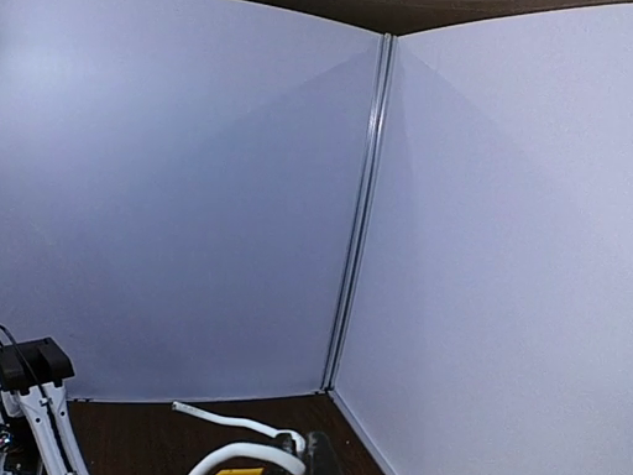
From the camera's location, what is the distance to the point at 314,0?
9.735ft

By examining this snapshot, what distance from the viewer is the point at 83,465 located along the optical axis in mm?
413

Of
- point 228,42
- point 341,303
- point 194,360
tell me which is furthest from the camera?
point 341,303

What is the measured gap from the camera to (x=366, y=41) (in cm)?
91.3

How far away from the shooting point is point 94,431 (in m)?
0.76

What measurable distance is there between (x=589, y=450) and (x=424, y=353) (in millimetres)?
397

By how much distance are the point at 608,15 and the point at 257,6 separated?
675 millimetres

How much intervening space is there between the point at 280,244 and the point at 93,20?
25.57 inches

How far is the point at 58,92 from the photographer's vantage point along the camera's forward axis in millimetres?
695

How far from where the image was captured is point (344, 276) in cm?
107.5

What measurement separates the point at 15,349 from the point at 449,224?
0.73m

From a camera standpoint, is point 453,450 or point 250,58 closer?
point 453,450

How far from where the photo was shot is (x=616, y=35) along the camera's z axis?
41.7cm

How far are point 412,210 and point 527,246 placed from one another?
12.23 inches

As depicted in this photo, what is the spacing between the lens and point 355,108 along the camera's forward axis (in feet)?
3.13

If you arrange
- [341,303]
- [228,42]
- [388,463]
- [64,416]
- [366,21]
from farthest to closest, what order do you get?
[366,21] → [341,303] → [388,463] → [228,42] → [64,416]

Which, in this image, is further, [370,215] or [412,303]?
[370,215]

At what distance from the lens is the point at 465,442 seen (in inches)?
26.10

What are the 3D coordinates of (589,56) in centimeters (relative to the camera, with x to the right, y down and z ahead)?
(38.4, -24.8, 46.3)

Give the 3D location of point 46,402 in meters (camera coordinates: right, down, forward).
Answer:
(-0.320, 0.201, 0.404)

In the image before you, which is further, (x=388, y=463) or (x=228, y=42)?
(x=388, y=463)

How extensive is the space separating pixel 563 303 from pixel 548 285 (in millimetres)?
38

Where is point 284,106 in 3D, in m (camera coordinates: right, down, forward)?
(-0.068, -0.286, 0.890)
